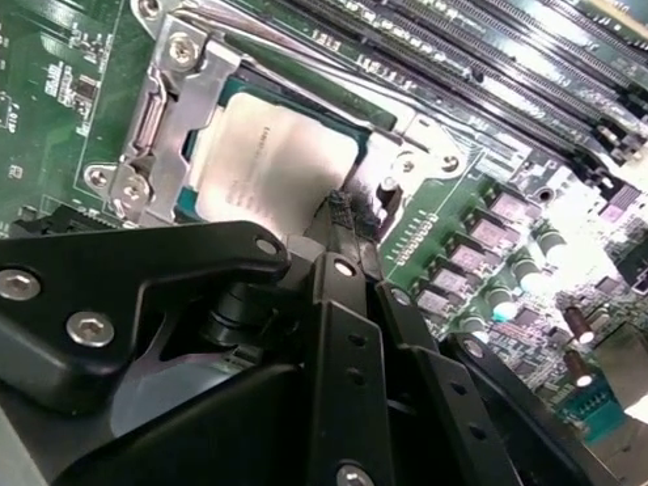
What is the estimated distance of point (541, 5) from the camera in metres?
0.132

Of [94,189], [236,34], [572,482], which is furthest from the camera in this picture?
[94,189]

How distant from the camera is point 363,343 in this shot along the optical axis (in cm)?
9.2

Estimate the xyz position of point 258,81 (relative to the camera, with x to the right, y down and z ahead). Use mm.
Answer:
(-18, -43, 141)

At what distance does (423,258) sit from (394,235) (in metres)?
0.014

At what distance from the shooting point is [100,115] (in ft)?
0.501

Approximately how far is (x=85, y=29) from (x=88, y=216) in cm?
6.0

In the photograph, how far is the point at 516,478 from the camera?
7.6 centimetres

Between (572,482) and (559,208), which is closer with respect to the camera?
(572,482)

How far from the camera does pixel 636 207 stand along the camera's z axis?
0.164 metres

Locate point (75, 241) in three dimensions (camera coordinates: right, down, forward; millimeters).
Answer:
(-41, 0, 83)

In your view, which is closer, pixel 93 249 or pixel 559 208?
pixel 93 249

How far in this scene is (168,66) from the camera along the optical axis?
5.51 inches

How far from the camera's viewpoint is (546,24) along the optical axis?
13.4 centimetres

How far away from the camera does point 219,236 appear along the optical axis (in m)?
0.104

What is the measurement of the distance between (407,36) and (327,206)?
0.050 m

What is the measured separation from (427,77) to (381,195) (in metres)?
0.041

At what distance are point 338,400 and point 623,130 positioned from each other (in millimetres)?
115

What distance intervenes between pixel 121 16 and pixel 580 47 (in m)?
0.120

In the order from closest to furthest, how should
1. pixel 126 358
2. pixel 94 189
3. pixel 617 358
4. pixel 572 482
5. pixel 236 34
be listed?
pixel 126 358 < pixel 572 482 < pixel 236 34 < pixel 94 189 < pixel 617 358

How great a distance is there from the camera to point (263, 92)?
14.1cm

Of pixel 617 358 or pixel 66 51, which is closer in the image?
pixel 66 51

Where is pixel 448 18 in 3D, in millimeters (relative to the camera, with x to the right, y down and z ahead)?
(31, -56, 134)
